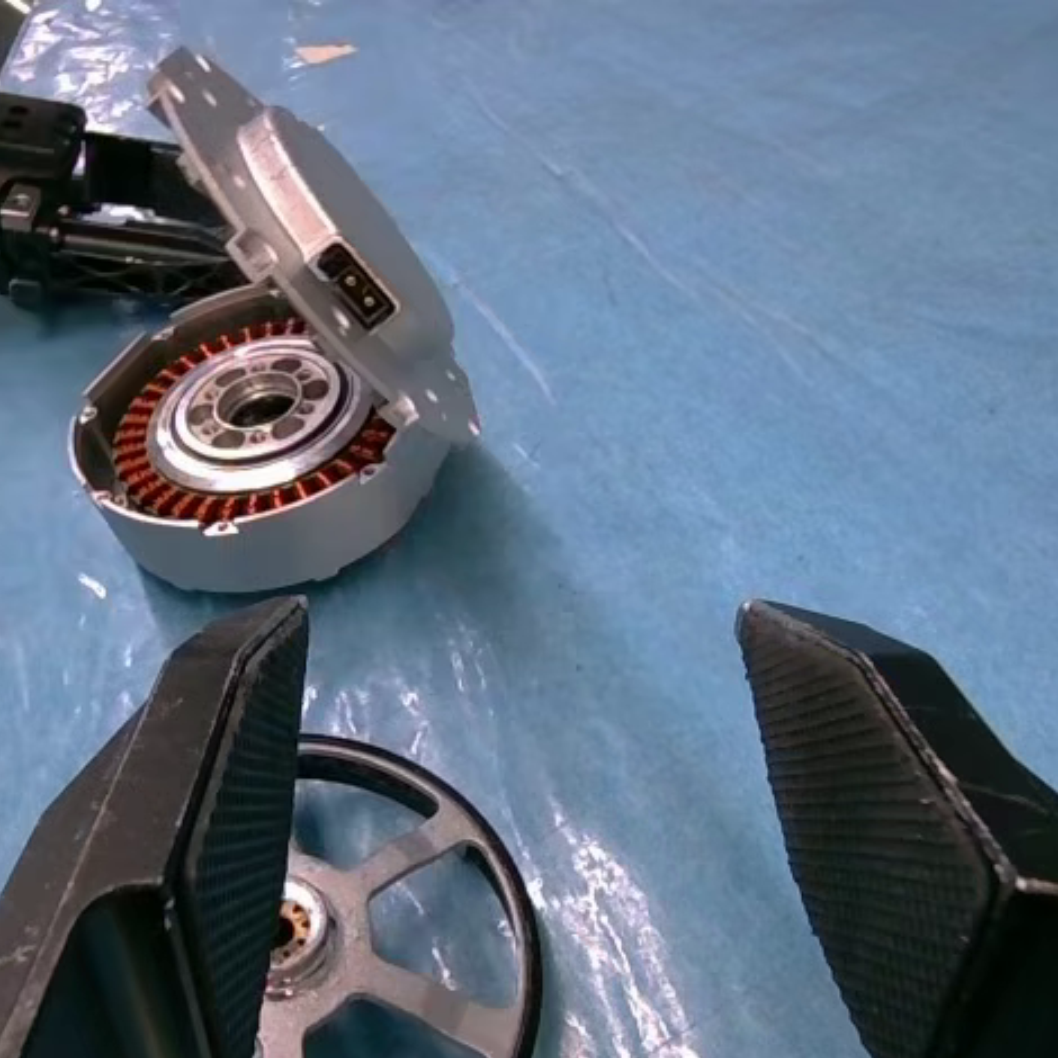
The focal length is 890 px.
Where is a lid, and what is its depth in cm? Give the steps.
Location: (314, 235)
Edges: (169, 59), (471, 437)
Apparent span = √((471 - 169)² + (437 - 59)²) = 484 px
Real span ≈ 8.9 cm
Distance = focal length · real span / apparent span = 890 · 8.9 / 484 = 16.4 cm
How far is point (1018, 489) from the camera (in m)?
0.210
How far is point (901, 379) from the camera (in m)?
0.238
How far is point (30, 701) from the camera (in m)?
0.213
